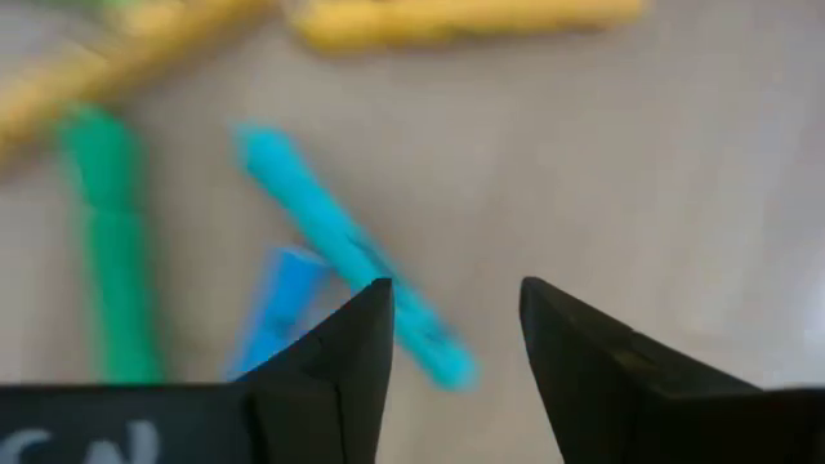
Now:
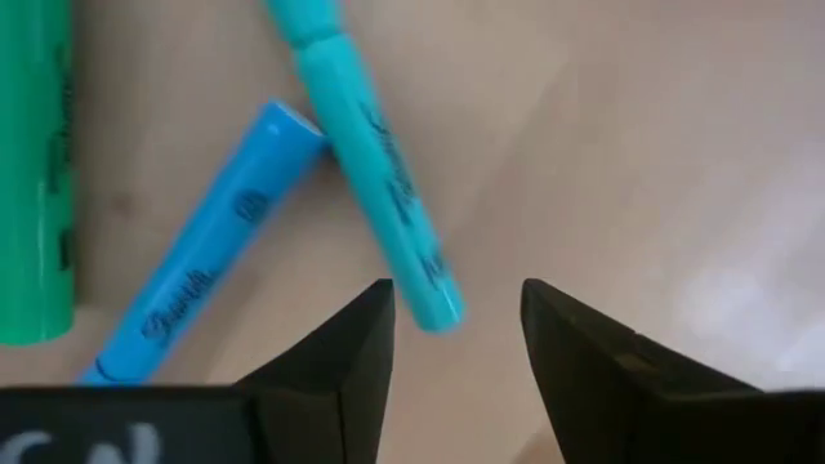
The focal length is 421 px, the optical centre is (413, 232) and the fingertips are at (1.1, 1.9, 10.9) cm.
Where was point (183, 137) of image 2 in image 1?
[225, 286]
